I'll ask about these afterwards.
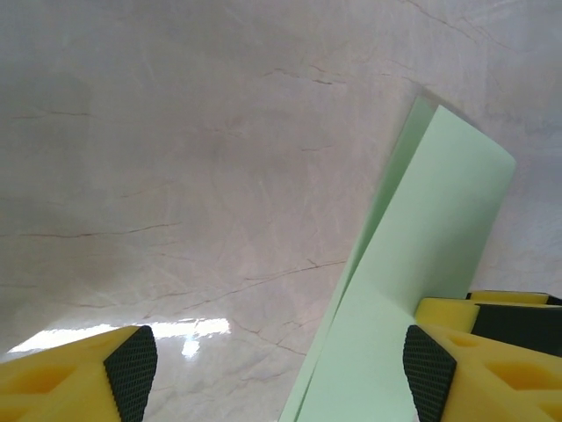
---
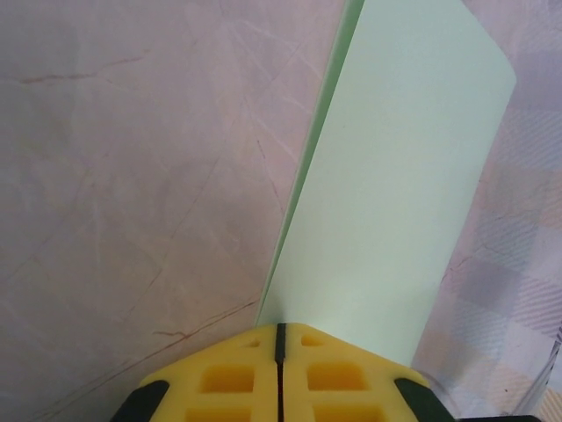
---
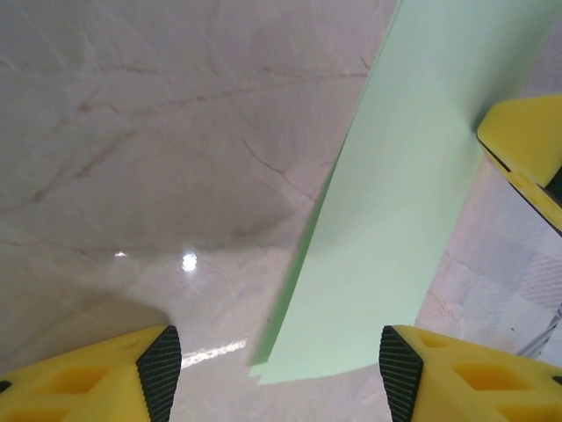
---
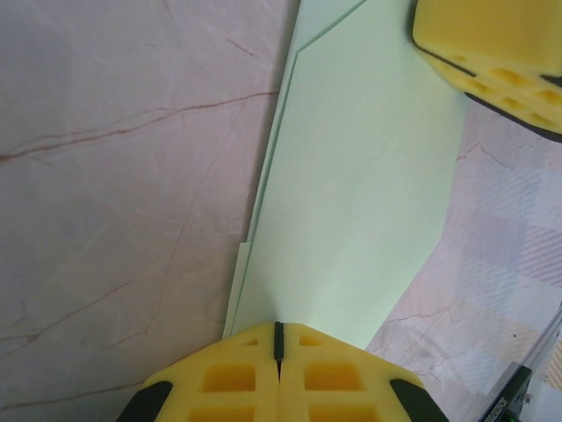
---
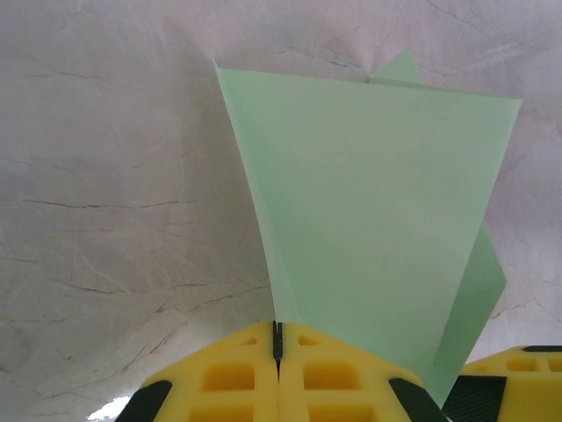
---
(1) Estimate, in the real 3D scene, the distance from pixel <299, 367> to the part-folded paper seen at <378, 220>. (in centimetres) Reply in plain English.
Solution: Straight-line distance, pixel <299, 367> to the part-folded paper seen at <378, 220>: 9.4 cm.
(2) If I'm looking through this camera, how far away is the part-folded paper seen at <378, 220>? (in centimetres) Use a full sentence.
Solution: The part-folded paper seen at <378, 220> has a depth from the camera of 14.8 cm.
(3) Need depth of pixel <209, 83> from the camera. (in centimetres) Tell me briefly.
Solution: In camera coordinates, pixel <209, 83> has a depth of 10.9 cm.
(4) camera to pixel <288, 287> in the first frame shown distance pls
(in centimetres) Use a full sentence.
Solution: Pixel <288, 287> in the first frame shown has a depth from the camera of 15.4 cm.
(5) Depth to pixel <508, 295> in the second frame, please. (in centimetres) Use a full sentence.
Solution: Measured from the camera, pixel <508, 295> in the second frame is 24.7 cm away.
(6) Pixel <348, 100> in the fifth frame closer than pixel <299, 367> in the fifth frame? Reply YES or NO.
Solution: NO
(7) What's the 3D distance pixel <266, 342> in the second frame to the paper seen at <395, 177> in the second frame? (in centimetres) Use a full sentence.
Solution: The actual distance between pixel <266, 342> in the second frame and the paper seen at <395, 177> in the second frame is close to 6.5 cm.
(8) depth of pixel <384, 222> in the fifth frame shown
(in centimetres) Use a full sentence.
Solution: Pixel <384, 222> in the fifth frame shown appears at a camera distance of 15.0 cm.
